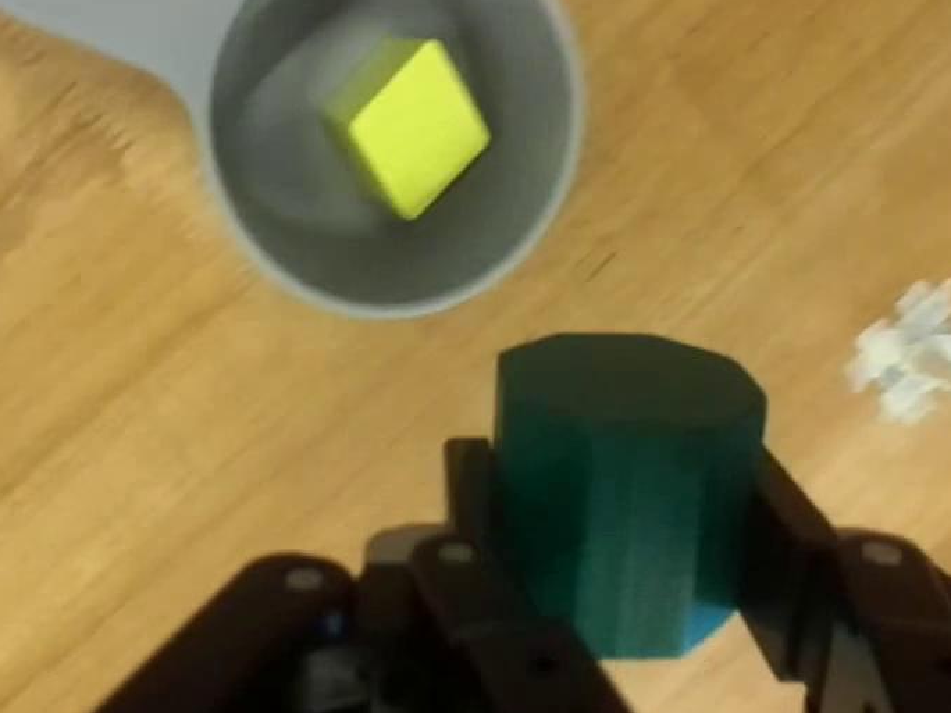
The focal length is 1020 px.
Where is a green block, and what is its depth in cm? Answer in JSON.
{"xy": [627, 407], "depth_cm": 13.8}
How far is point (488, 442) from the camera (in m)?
0.161
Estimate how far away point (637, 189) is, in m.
0.307
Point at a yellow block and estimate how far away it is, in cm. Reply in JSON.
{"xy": [405, 116], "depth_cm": 24.0}
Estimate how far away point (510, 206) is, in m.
0.245
